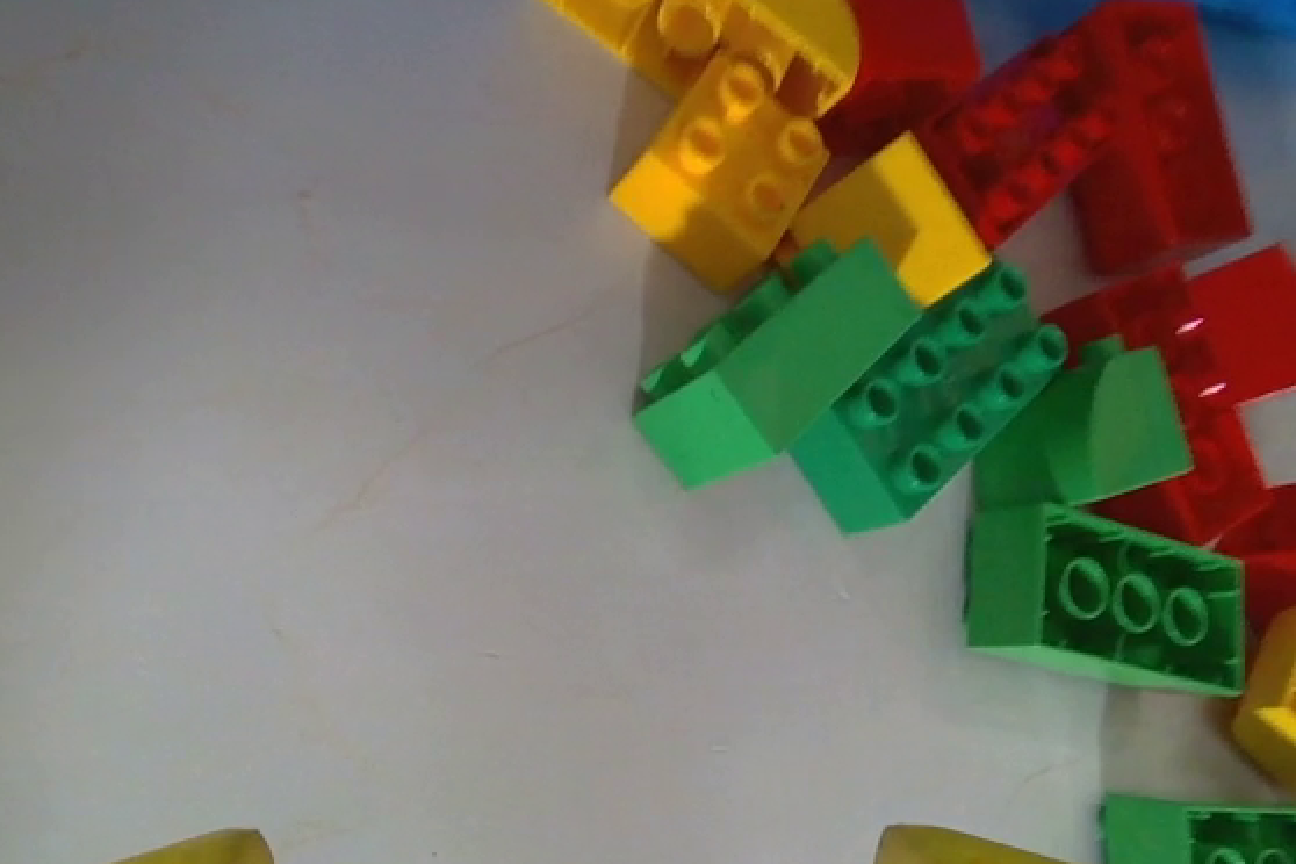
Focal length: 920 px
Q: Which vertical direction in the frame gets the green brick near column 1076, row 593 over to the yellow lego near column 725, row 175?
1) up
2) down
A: 1)
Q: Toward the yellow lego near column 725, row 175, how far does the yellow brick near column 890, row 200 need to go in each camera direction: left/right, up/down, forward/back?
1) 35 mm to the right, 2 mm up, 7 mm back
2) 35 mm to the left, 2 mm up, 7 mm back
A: 2)
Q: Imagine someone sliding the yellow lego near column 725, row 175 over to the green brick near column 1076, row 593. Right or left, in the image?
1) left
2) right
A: 2)
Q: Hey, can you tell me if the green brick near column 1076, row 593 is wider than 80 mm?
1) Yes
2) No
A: 2)
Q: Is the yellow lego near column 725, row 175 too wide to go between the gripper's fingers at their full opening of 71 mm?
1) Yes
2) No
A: 2)
